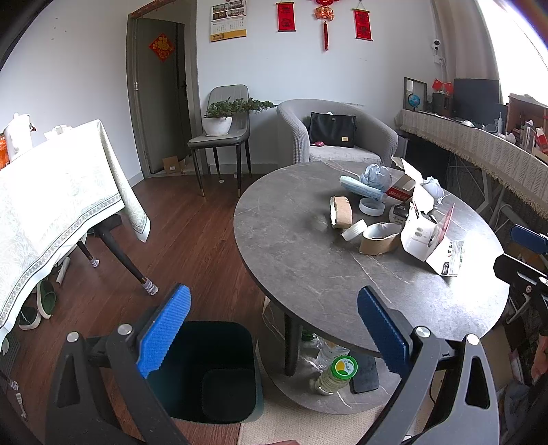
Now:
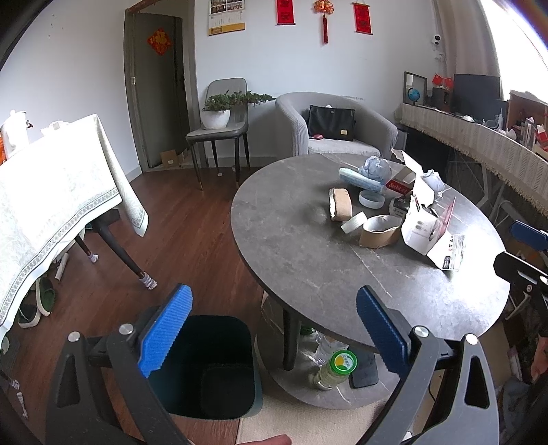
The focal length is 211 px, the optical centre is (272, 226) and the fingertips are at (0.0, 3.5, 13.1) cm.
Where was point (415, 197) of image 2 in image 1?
[415, 204]
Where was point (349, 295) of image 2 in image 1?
[350, 300]
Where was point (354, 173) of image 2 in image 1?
[355, 181]
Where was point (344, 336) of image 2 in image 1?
[345, 340]
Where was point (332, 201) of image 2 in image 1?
[333, 208]
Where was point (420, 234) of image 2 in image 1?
[419, 241]
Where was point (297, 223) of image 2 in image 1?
[300, 230]
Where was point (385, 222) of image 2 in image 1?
[385, 229]
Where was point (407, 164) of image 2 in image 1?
[406, 171]
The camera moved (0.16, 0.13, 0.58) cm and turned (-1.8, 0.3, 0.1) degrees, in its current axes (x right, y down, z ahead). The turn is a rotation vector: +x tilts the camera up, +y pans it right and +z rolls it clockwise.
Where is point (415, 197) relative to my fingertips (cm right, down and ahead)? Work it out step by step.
Same point in image 1: (415, 204)
Lens distortion: too large to triangulate
Depth ≈ 22.3 cm
Right of the camera ≈ 18.4 cm
Down from the camera ≈ -3.8 cm
Offset = (right, down, depth) - fingertips = (18.4, -3.8, 22.3) - (0.0, 3.5, 13.1) = (18.4, -7.3, 9.2) cm
Between the fingers? no
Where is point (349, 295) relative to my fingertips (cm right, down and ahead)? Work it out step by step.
Same point in image 1: (350, 300)
Lens distortion: small
Corrected for the turn = (350, 300) rotated by (1.8, -0.3, -0.1) degrees = (348, 292)
Shift in y = 292 - 295 = -3 px, too small to triangulate
Depth ≈ 16.6 cm
Right of the camera ≈ 6.6 cm
Down from the camera ≈ 5.9 cm
Offset = (right, down, depth) - fingertips = (6.6, 5.9, 16.6) - (0.0, 3.5, 13.1) = (6.6, 2.4, 3.5) cm
Between the fingers? no
